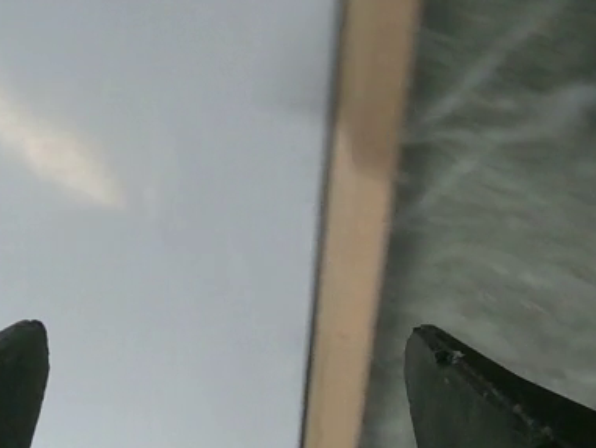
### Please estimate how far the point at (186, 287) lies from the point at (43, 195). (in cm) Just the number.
6.5

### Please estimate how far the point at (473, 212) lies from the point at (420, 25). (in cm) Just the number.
6.5

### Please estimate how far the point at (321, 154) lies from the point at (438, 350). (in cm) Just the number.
12.0

